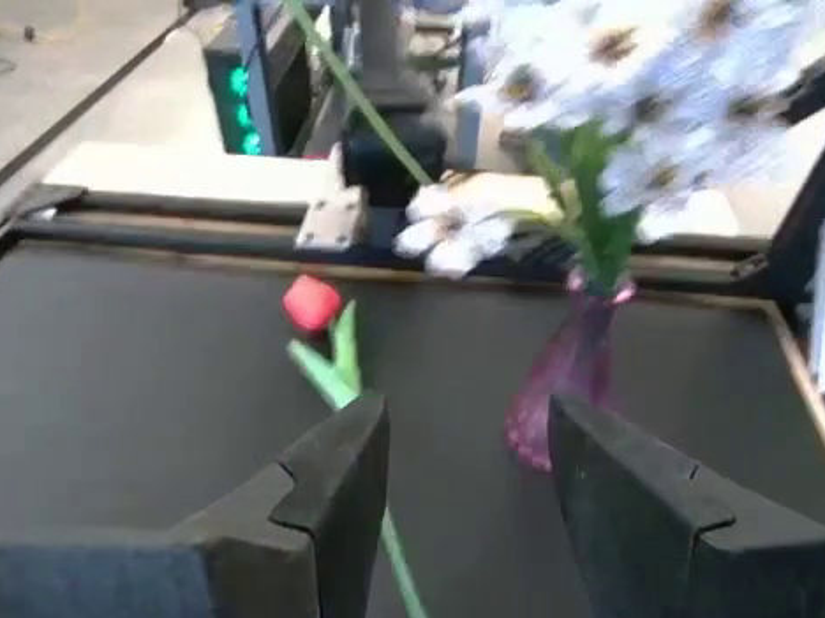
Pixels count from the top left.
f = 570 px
How much further along its pointing direction must the tool tip go to reach the level of the purple vase? A rough figure will do. Spell it out.
Twenty-two centimetres.
Sideways move to line up with the purple vase, please. A rough figure will do. Spell it out.
Eight centimetres right.
